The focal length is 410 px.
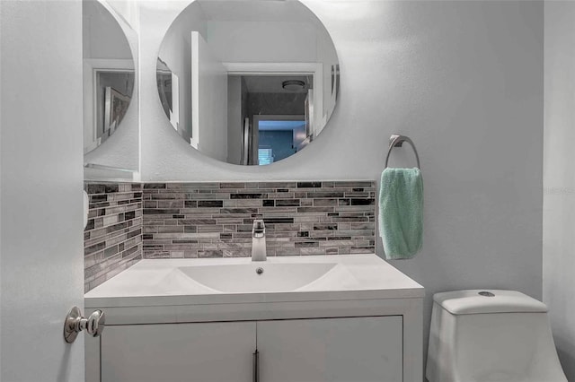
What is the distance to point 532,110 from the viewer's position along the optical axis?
170 cm

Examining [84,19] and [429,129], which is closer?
[84,19]

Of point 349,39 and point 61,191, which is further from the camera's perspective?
point 349,39

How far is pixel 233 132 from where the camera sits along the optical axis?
65.0 inches

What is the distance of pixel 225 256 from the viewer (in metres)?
1.63

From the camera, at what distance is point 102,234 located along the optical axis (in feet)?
4.16

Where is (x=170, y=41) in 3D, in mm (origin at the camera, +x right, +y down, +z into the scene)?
(-463, -591, 1619)

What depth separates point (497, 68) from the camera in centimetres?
169

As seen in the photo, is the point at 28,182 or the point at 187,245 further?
the point at 187,245

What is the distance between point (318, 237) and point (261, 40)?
823 mm

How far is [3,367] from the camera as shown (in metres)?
0.51

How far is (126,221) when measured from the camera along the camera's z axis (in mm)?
1446

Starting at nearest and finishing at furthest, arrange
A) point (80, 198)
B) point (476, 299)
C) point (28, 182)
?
point (28, 182), point (80, 198), point (476, 299)

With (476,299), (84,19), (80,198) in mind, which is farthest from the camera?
(476,299)

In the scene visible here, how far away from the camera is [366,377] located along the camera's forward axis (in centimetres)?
114

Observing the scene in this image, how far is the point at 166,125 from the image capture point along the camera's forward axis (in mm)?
1627

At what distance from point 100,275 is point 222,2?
1.13 m

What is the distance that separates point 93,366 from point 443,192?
1.38 meters

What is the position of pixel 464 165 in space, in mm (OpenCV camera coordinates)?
(731, -106, 1688)

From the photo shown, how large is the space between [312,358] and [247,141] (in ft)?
2.85

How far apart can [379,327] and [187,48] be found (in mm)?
1245

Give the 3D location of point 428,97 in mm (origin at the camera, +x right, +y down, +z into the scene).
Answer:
(575, -384, 1677)

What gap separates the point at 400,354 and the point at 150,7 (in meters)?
1.55
